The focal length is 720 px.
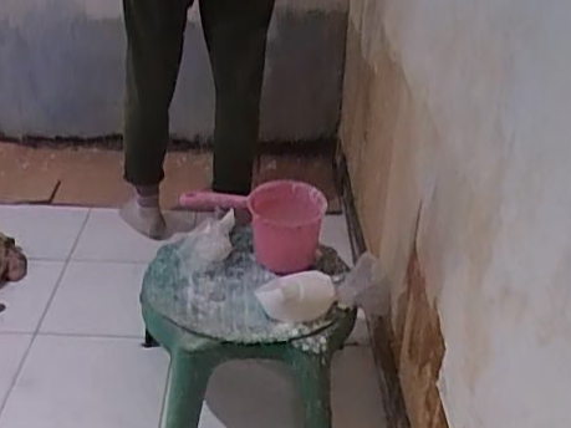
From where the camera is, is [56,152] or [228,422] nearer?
[228,422]

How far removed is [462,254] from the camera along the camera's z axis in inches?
39.60

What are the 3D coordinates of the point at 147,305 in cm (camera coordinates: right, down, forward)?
(-22.8, 15.1, 118.8)

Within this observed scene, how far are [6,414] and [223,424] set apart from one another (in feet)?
1.39

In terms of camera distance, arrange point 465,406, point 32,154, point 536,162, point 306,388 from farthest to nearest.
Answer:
point 32,154 → point 306,388 → point 465,406 → point 536,162

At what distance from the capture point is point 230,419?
4.099ft

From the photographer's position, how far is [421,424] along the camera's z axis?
118.9 centimetres

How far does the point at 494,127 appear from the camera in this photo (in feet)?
2.92

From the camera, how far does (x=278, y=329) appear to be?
46.22 inches

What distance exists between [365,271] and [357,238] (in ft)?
2.62

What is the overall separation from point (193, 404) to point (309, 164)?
1.02 m

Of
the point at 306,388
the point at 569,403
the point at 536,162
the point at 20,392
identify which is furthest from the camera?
the point at 20,392

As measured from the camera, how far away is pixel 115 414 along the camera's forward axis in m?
1.35

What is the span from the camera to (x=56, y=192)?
6.800 ft

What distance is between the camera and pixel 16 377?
56.03 inches

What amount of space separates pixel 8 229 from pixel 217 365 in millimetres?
1034

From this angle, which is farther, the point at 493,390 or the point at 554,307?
the point at 493,390

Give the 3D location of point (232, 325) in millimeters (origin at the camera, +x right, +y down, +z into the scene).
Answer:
(-90, 188, 1221)

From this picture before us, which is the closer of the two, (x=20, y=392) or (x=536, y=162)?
(x=536, y=162)

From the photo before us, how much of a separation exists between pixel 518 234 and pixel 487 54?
249 millimetres

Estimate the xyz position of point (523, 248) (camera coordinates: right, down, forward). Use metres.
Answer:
(0.253, 0.037, 0.784)

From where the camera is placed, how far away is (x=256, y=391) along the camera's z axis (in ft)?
3.96

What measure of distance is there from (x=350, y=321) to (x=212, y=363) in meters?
0.26
